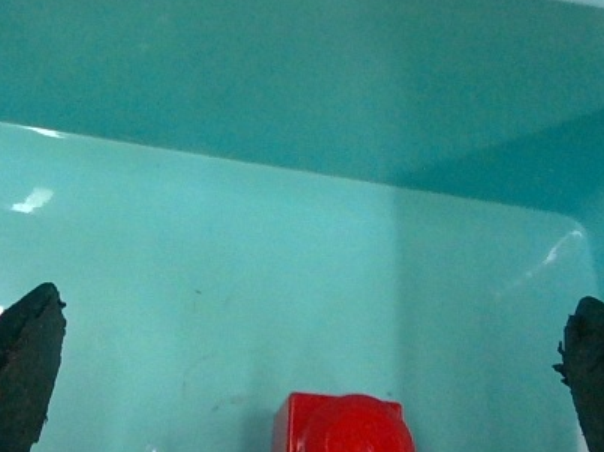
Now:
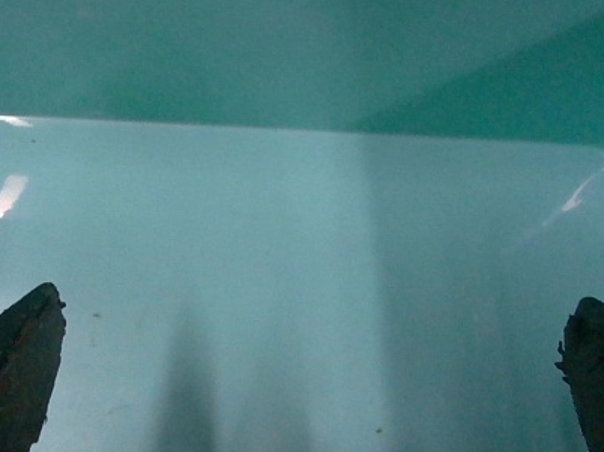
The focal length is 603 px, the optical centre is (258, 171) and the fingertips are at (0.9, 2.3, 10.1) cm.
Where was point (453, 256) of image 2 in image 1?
[455, 283]
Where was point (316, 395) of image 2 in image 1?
[348, 365]
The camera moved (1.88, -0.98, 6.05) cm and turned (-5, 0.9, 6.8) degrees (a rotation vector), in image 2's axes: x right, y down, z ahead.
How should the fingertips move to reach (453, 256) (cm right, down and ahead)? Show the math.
In image 1: (455, 283)
Lens distortion: small
Without the rotation = (455, 283) rotated by (5, -0.9, -6.8) degrees = (451, 206)
Shift in y = 206 − 256 = -50 px
Pixels from centre = 206 − 171 = 35 px
Depth = (focal length × move down − pixels from centre × move ahead) ÷ shift = (603 × (-0.98) − 35 × 6.05) ÷ (-50) = (-590.94 − 211.75) ÷ (-50) = -802.69 ÷ (-50) = 16.1 cm
Right of the camera = (x − centre x) × depth ÷ focal length = (453 − 258) × 16.1 ÷ 603 = 5.2 cm
Down from the camera = (y − centre y) × depth ÷ focal length = (256 − 171) × 16.1 ÷ 603 = 2.3 cm
From the fingertips = (right, down, depth) − fingertips = (5.2, 2.3, 16.1) − (0.9, 2.3, 10.1) = (4.3, 0.0, 6.0) cm
Would the fingertips close on that exact spot? no
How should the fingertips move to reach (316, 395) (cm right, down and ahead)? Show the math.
In image 1: (348, 365)
Lens distortion: small
Without the rotation = (348, 365) rotated by (5, -0.9, -6.8) degrees = (355, 297)
Shift in y = 297 − 395 = -98 px
Pixels from centre = 297 − 171 = 126 px
Depth = (focal length × move down − pixels from centre × move ahead) ÷ shift = (603 × (-0.98) − 126 × 6.05) ÷ (-98) = (-590.94 − 762.3) ÷ (-98) = -1353.24 ÷ (-98) = 13.8 cm
Right of the camera = (x − centre x) × depth ÷ focal length = (316 − 258) × 13.8 ÷ 603 = 1.3 cm
Down from the camera = (y − centre y) × depth ÷ focal length = (395 − 171) × 13.8 ÷ 603 = 5.1 cm
From the fingertips = (right, down, depth) − fingertips = (1.3, 5.1, 13.8) − (0.9, 2.3, 10.1) = (0.4, 2.8, 3.7) cm
Would the fingertips close on that exact spot? no
